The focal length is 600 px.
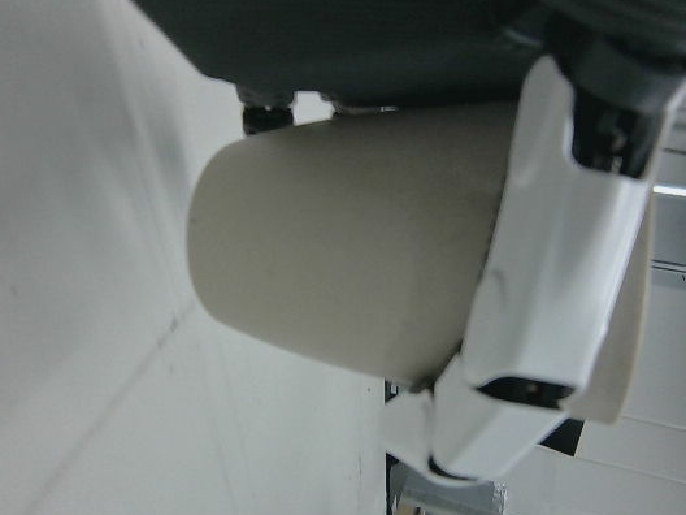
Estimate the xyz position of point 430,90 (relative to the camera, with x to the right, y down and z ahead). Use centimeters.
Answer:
(1.5, -2.8, 9.9)

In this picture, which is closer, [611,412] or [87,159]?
[611,412]

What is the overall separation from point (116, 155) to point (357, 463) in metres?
0.689

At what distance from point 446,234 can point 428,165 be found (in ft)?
0.047

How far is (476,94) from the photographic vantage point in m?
0.100

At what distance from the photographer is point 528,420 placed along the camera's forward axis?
0.090 m

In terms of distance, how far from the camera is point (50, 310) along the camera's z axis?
0.247 m

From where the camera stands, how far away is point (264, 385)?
1.572 feet

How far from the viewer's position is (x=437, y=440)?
10.5cm

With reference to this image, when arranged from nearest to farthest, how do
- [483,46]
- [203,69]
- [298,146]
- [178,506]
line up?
[483,46], [203,69], [298,146], [178,506]

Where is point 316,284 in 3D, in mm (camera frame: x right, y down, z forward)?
(-5, 5, 122)

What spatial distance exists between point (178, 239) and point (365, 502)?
30.13 inches

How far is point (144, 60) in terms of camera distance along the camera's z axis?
0.278 meters

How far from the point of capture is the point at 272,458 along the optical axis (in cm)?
52.1

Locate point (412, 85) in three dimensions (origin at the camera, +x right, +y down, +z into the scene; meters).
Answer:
(0.011, -0.028, 0.096)

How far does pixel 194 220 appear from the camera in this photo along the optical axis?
0.144m

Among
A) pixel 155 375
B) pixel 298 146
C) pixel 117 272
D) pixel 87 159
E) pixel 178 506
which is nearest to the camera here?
pixel 298 146

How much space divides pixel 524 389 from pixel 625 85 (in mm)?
44

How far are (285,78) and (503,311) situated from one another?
2.03 inches

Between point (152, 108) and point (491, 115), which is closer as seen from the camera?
point (491, 115)

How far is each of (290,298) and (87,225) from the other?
0.541 ft

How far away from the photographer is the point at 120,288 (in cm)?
28.7

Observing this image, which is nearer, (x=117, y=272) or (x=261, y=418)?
(x=117, y=272)
